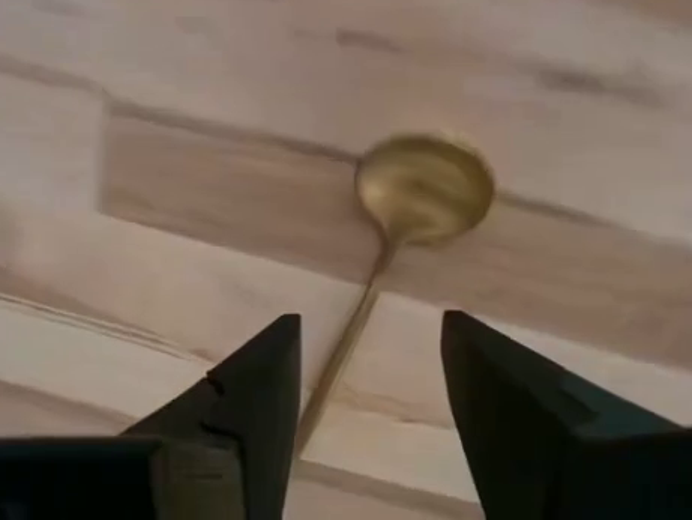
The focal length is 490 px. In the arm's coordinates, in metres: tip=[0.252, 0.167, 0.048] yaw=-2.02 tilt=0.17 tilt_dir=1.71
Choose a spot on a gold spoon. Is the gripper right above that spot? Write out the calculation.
Gold spoon: pixel (416, 205)
Spot straight below the gripper: (383, 233)
Offset right in the picture ≈ 0.010 m
Offset up in the picture ≈ 0.011 m
Picture right, in the arm's axes = (cos(yaw), sin(yaw)) = (cos(-2.02), sin(-2.02)) = (-0.434, -0.901)
Picture up, in the arm's axes = (-sin(yaw), cos(yaw)) = (0.901, -0.434)
Move = offset right * picture right + offset up * picture up = 0.010 * (-0.434, -0.901) + 0.011 * (0.901, -0.434) = (0.006, -0.014) m
New position = tip + move = (0.252, 0.167) + (0.006, -0.014) = (0.258, 0.153) m
Distance to move = sqrt(0.006^2 + (-0.014)^2) = 0.015 m
Lined up (within 0.02 m)? 0.015 < 0.02, so yes
